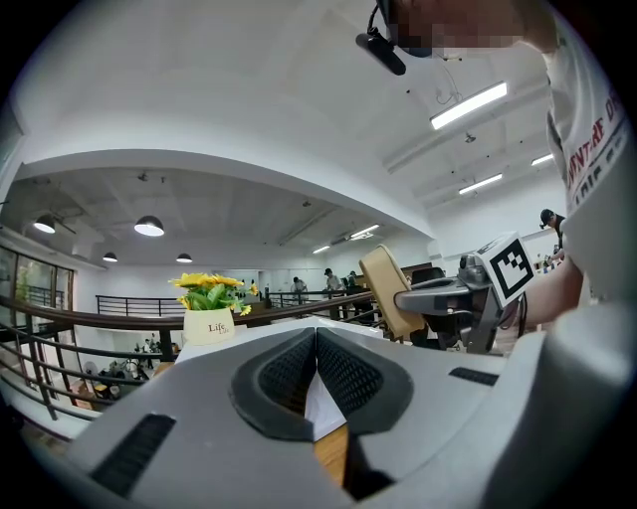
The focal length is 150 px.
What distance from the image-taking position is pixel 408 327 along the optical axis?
19.9 cm

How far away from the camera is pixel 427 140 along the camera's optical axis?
2032 millimetres

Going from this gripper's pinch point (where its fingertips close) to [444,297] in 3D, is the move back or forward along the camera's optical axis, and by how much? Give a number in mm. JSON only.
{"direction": "forward", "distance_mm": 33}

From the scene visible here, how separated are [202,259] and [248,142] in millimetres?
4064

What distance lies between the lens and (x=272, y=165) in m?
1.070

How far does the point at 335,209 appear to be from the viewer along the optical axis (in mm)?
3676

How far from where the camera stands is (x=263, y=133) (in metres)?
1.096

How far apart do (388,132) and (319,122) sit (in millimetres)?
1300

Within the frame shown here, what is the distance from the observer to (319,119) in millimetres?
1676

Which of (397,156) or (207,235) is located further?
(207,235)

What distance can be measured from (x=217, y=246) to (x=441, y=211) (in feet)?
22.356

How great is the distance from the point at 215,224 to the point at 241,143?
11.316 ft

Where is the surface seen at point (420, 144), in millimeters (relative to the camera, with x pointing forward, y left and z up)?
(2154, -1978, 2159)

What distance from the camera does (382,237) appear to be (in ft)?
16.580

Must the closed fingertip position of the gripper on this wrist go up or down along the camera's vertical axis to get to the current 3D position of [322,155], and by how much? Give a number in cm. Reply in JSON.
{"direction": "up", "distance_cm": 119.1}

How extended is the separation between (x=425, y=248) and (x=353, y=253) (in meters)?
2.431

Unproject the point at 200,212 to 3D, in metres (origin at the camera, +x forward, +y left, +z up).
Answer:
(2.993, 2.804, 1.063)

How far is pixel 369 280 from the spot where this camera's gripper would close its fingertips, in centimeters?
14.0

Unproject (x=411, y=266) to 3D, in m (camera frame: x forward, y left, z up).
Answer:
(4.240, -2.929, -0.329)

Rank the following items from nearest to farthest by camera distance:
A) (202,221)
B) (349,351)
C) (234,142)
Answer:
(349,351), (234,142), (202,221)

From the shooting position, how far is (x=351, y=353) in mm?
68

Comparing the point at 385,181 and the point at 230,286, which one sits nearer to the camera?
the point at 230,286

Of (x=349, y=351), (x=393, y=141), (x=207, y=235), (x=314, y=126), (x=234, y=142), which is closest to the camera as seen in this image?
(x=349, y=351)

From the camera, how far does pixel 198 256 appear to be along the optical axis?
3.702 metres

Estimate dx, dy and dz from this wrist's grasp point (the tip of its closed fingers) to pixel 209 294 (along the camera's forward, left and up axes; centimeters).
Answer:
(18.1, 25.2, -3.3)

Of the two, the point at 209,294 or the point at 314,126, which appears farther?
the point at 314,126

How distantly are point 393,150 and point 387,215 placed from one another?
1.580 meters
